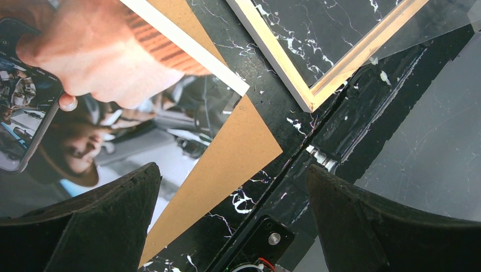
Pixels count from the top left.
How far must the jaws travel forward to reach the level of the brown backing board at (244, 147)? 114 millimeters
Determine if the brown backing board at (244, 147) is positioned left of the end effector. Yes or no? no
